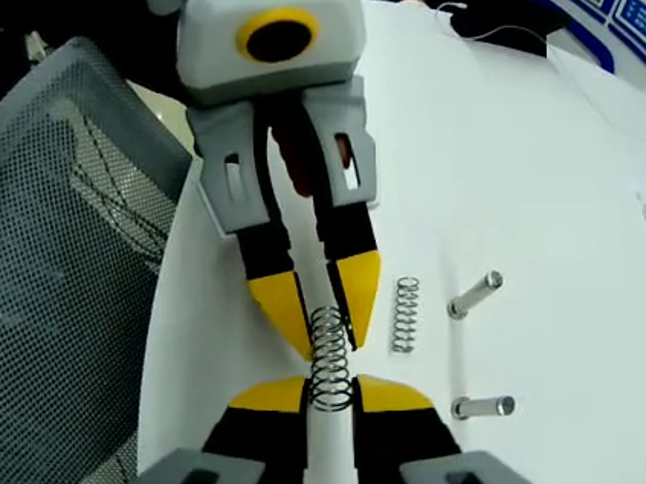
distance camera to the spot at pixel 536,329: 21.4 cm
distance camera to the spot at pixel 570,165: 31.1 cm
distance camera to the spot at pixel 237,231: 13.5 cm
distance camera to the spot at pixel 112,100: 19.7 cm
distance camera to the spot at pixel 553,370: 19.6 cm
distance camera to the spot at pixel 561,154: 31.8 cm
